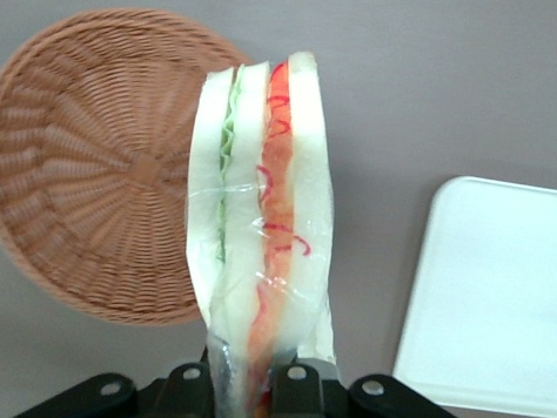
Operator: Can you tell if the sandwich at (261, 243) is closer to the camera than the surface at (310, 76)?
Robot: Yep
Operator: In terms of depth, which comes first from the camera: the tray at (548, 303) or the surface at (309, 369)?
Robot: The surface at (309, 369)
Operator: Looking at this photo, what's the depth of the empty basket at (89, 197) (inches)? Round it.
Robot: Approx. 18 inches
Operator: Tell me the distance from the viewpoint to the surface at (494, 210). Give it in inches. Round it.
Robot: Approx. 19 inches
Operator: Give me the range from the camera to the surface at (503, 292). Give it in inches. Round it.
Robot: Approx. 20 inches
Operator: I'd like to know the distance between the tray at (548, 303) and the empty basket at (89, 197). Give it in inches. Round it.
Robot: Approx. 20 inches
